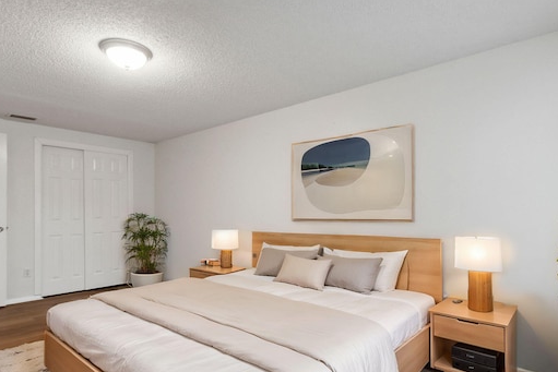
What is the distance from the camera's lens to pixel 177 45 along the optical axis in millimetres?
2568

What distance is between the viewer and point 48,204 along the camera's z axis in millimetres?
4883

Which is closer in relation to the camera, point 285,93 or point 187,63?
point 187,63

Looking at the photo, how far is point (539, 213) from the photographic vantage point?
7.84ft

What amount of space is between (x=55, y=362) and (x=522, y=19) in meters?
3.98

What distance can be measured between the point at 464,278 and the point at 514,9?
1.96 m

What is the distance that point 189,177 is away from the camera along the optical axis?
17.5ft

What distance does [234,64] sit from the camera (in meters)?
2.91

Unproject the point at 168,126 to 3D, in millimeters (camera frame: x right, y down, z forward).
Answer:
(-1603, -863, 4893)

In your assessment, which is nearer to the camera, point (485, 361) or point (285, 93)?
point (485, 361)

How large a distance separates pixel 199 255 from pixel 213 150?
1.64m

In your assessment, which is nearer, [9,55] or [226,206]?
[9,55]

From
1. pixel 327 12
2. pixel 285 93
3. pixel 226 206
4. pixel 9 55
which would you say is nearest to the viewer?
pixel 327 12

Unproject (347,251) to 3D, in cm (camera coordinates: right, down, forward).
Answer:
(69, 66, 328)

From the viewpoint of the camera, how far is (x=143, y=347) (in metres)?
1.69

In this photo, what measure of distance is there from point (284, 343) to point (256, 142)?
120 inches

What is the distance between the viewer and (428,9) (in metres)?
2.13

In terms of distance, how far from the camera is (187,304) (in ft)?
7.57

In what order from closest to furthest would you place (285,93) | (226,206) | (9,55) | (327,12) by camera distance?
(327,12) → (9,55) → (285,93) → (226,206)

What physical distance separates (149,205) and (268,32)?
4.49 meters

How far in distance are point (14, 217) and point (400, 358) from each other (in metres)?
5.10

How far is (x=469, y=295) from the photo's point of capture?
2.41 m

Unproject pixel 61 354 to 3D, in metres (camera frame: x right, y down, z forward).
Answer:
(-1.46, 1.13, 2.19)
